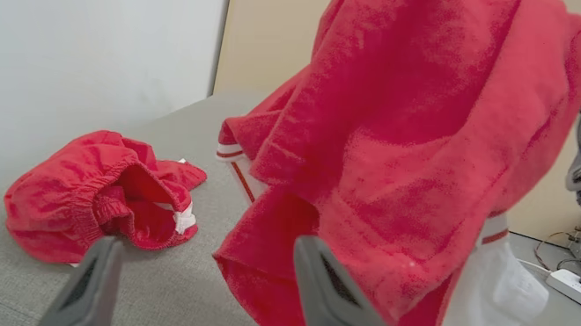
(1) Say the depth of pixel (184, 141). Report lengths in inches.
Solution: 24.7
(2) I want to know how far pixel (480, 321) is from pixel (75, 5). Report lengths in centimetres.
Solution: 82.0
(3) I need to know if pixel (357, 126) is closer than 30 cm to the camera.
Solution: Yes
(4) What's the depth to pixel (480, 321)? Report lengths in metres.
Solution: 0.255
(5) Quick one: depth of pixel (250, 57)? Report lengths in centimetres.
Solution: 145.4
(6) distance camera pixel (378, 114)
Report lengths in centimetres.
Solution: 18.2
